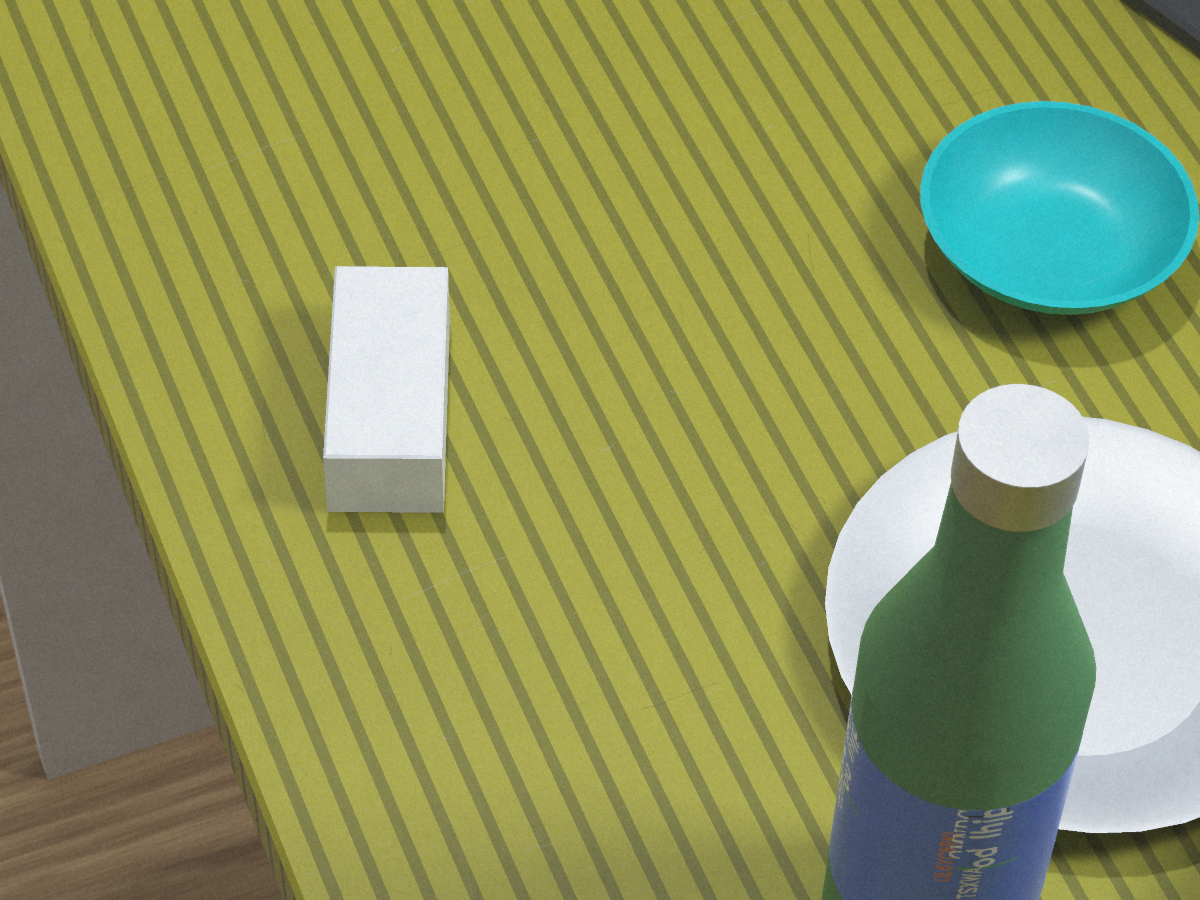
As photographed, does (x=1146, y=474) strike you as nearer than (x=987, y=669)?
No

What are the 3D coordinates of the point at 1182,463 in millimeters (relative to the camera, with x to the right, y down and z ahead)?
(184, 4, 981)

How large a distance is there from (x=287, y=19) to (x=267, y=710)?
0.966ft

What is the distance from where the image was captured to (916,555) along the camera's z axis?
964mm

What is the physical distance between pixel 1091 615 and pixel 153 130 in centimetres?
36.8

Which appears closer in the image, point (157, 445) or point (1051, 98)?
point (157, 445)

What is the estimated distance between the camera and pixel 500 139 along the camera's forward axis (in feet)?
3.549

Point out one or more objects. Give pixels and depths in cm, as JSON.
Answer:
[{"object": "box", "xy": [387, 390], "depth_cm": 97.5}]

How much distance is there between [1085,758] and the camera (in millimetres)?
925

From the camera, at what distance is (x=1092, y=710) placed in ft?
3.073

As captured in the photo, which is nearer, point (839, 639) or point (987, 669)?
point (987, 669)

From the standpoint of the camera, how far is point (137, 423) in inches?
39.45

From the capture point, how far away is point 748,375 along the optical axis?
1019 mm

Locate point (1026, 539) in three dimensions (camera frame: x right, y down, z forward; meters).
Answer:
(0.099, 0.021, 0.720)

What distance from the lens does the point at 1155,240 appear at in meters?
1.045

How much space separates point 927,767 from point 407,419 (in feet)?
0.836

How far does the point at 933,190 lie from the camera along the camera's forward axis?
1.042 m

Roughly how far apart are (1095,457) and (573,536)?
167mm
